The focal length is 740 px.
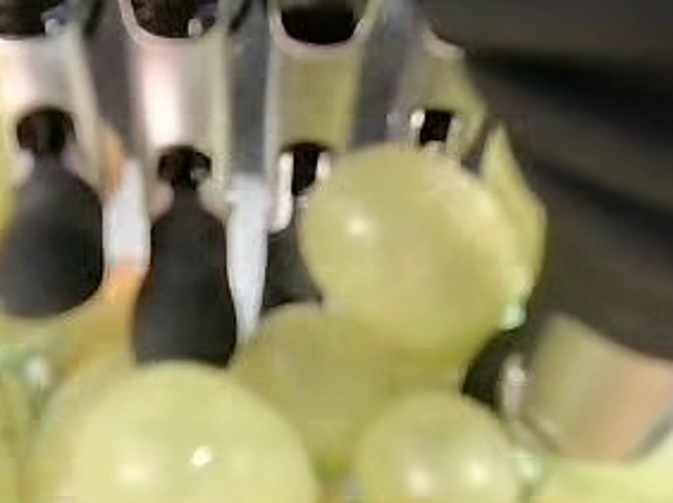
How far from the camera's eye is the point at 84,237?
111 mm

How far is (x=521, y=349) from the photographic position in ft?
0.32

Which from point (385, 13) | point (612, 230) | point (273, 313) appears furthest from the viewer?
point (385, 13)

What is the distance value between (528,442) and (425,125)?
50 mm

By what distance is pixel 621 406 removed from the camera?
9.0 centimetres

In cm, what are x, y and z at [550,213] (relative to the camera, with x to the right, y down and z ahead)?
(2.0, -0.3, 7.5)

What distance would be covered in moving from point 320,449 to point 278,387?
1.1cm

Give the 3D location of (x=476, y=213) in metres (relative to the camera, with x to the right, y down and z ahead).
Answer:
(0.019, -0.005, 0.107)

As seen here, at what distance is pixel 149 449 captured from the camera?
0.269 ft

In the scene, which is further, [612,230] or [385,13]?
[385,13]

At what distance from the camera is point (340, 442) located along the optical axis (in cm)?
10.3

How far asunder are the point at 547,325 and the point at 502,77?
3.2 cm

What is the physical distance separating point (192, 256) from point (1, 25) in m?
0.04

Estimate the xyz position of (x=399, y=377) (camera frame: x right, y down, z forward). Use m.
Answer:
(0.009, 0.019, 0.109)

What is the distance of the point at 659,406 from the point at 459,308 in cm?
2.7

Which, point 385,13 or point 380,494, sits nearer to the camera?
point 380,494

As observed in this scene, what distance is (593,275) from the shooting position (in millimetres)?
75

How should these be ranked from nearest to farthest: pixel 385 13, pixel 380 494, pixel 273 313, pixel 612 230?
pixel 612 230 < pixel 380 494 < pixel 273 313 < pixel 385 13

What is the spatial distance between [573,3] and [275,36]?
0.06 metres

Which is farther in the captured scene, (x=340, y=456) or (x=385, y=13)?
(x=385, y=13)

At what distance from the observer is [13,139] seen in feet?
0.37

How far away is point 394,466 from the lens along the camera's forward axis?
0.09 m

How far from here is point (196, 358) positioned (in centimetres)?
10.5
